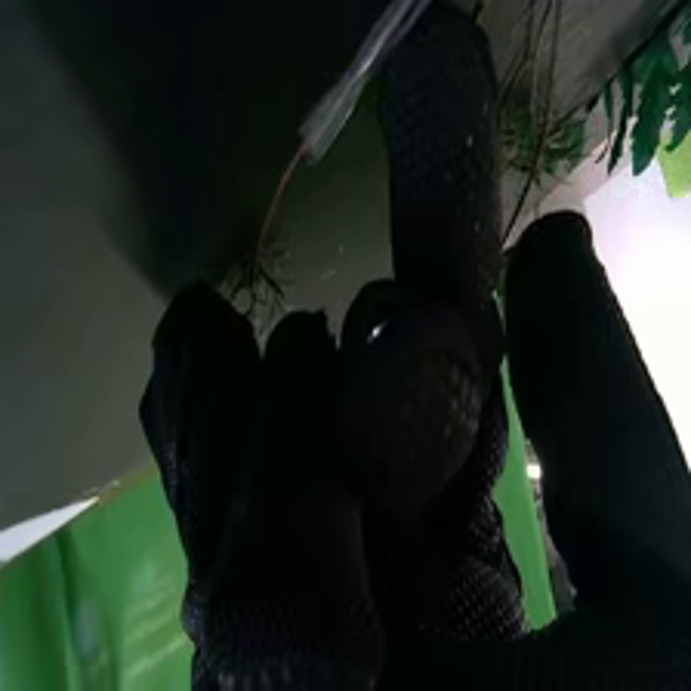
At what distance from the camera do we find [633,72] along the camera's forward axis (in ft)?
0.45
